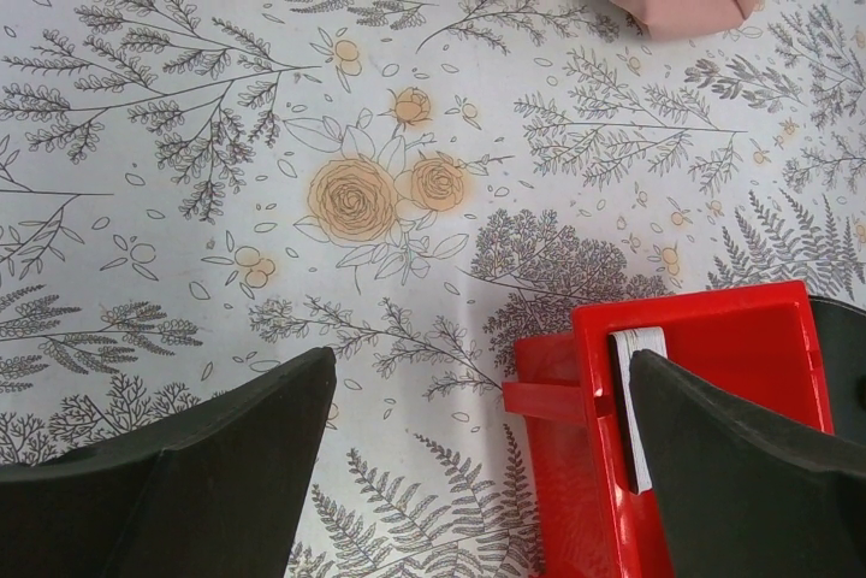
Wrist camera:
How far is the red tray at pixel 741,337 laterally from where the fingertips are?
11.7 cm right
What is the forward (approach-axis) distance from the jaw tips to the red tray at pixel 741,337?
5.6 cm
